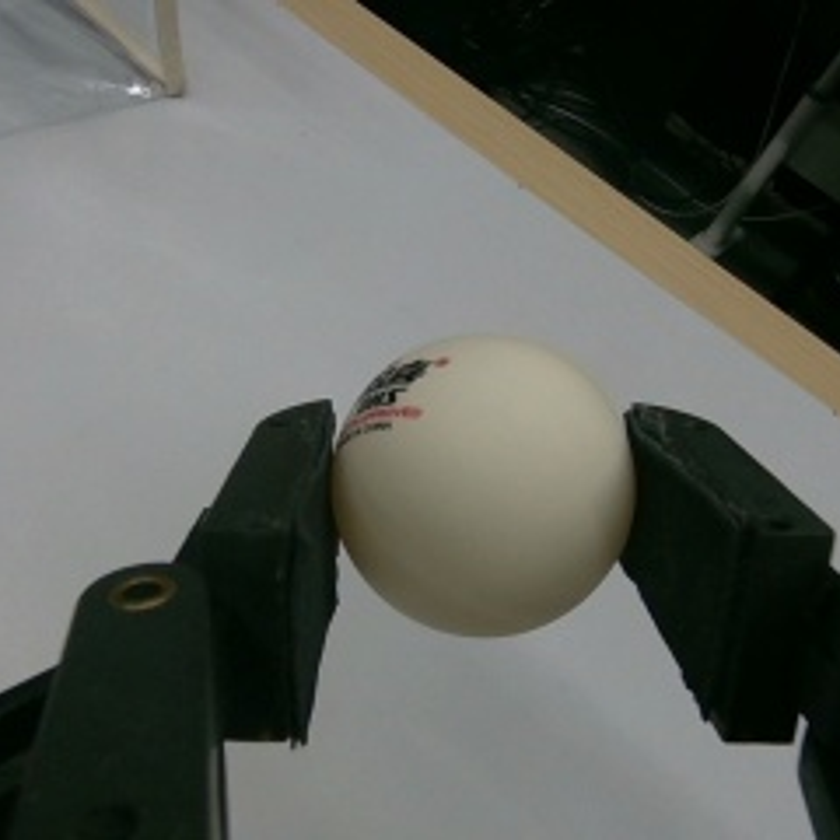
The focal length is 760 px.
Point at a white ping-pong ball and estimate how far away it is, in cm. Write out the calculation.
Location: (484, 481)
Endpoints: (483, 337), (483, 635)
Apparent span = 635 - 337 = 298 px
Physical span ≈ 3.6 cm
Distance from the camera = focal length · physical span / apparent span = 760 · 3.6 / 298 = 9.2 cm
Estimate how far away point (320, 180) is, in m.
0.37
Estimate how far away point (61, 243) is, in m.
0.30
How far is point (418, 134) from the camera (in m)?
0.42
